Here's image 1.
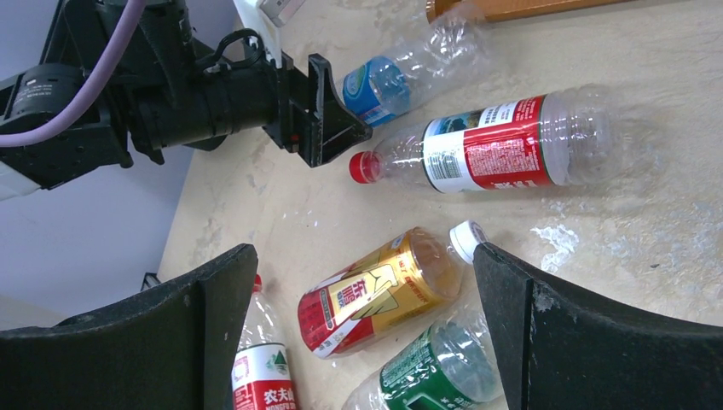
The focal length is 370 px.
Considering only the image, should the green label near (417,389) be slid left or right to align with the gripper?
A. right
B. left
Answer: B.
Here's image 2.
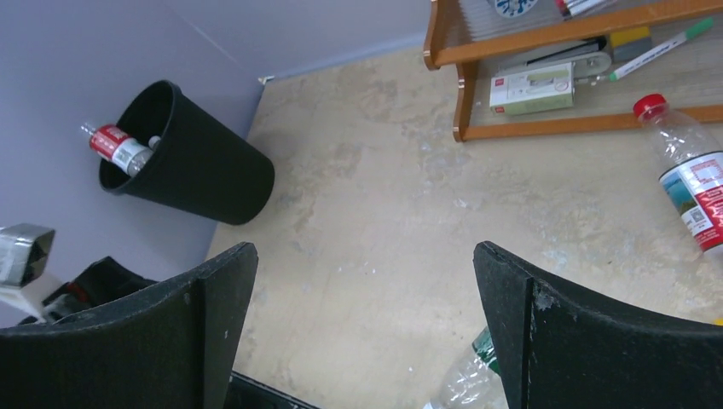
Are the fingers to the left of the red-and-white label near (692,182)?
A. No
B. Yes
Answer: B.
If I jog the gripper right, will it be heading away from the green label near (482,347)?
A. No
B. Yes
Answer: A.
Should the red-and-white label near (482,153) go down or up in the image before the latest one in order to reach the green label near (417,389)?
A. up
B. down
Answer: B.
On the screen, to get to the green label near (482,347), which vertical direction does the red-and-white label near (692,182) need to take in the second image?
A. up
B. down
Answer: B.
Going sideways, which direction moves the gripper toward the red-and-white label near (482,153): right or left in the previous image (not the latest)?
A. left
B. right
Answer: B.
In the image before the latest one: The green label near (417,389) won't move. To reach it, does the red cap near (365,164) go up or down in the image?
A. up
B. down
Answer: B.
